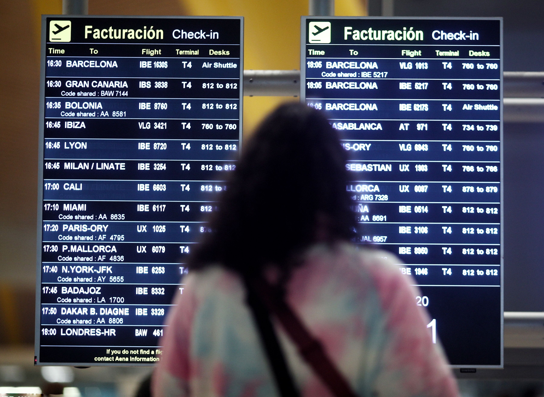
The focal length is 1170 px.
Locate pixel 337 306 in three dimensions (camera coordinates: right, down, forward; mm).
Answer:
(129, 214, 2318)

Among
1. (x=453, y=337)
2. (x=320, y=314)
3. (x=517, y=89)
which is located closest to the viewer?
(x=320, y=314)

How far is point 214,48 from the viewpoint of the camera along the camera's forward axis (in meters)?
5.52

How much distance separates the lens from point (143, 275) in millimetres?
5359

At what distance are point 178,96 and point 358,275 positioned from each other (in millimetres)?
3257

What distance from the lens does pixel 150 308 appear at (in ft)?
17.5

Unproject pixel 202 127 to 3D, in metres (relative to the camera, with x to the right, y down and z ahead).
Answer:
(-0.32, -0.33, 5.44)

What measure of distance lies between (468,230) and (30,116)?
2.71 metres

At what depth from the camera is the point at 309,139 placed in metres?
2.48

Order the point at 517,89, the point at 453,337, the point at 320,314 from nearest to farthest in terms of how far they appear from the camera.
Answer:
the point at 320,314, the point at 453,337, the point at 517,89

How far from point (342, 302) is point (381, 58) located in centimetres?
328

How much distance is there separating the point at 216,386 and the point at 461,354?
9.80 feet

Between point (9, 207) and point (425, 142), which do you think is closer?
point (425, 142)

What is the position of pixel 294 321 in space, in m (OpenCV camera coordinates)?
(0.04, 0.24, 2.28)

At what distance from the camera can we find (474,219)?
17.4ft

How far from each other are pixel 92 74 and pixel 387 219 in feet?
5.04

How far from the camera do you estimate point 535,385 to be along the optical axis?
637 centimetres

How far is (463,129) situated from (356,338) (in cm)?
321

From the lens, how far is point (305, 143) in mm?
2471

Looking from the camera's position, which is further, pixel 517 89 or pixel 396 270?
pixel 517 89

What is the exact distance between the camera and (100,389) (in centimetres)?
646

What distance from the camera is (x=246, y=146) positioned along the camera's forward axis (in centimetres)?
261

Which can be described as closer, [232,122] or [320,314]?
[320,314]
